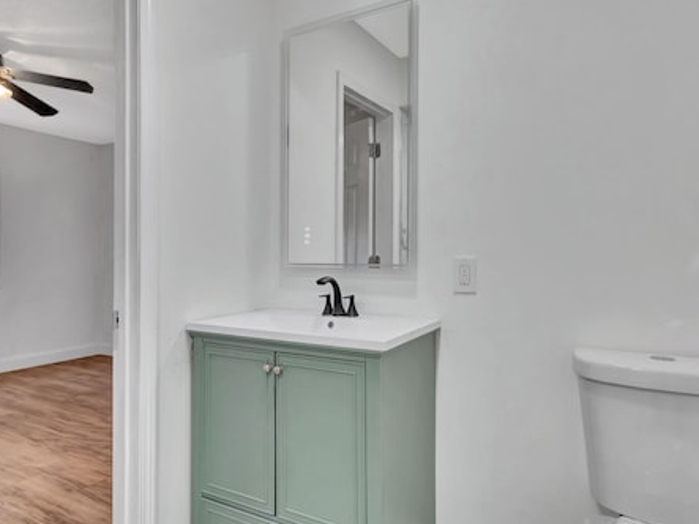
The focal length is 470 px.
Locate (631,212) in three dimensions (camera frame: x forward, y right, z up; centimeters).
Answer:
(135, 82, 14)

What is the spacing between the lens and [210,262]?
1727 millimetres

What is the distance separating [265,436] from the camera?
1.48 m

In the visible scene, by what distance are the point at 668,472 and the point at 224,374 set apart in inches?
50.5

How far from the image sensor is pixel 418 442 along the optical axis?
1516 millimetres

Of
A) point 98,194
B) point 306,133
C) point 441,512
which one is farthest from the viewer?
point 98,194

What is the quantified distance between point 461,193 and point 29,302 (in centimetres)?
479

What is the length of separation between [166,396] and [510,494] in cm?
117

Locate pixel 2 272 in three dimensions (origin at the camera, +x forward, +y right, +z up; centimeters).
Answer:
(451, -331, -10)

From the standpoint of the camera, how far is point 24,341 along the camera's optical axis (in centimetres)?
471

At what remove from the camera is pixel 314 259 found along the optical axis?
6.27 ft

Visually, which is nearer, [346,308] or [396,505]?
[396,505]

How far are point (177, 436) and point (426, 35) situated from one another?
1.64 metres

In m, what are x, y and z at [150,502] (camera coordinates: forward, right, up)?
(1.50, -0.63, -0.76)

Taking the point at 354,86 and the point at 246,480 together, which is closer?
the point at 246,480

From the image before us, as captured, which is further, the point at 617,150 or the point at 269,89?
the point at 269,89

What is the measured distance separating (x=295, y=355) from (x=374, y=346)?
29 centimetres

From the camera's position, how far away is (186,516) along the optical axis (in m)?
1.64

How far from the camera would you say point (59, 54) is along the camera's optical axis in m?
2.98

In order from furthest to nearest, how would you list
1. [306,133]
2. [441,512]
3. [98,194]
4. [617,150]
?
[98,194], [306,133], [441,512], [617,150]

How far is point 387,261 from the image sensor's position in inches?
68.6

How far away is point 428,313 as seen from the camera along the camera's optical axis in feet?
5.44

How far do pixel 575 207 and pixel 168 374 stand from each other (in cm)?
141
